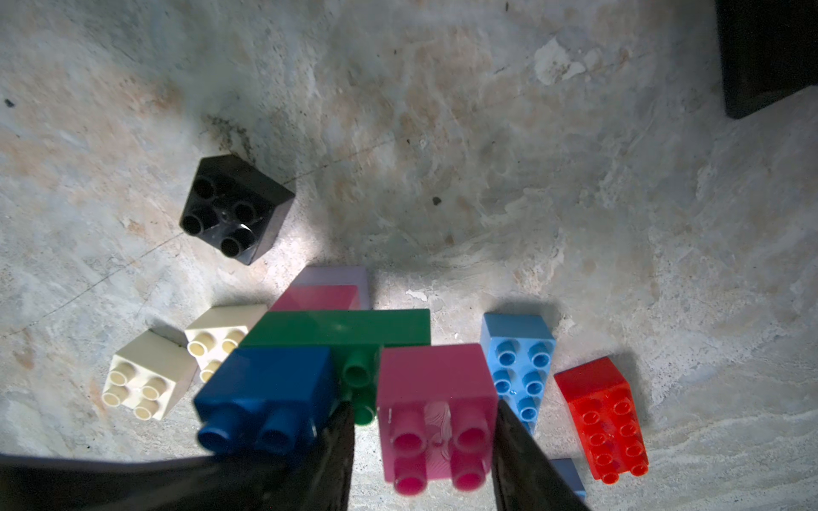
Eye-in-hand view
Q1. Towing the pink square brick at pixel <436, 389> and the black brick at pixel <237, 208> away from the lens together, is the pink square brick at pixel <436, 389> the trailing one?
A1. yes

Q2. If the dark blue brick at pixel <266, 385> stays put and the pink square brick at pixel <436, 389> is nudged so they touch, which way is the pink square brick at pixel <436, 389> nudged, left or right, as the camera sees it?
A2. left

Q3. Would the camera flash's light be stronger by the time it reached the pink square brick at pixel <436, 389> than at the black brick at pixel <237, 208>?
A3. yes

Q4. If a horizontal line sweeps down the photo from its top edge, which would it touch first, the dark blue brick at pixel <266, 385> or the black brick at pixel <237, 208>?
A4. the black brick

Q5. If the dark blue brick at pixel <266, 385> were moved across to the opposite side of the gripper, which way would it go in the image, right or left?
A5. right

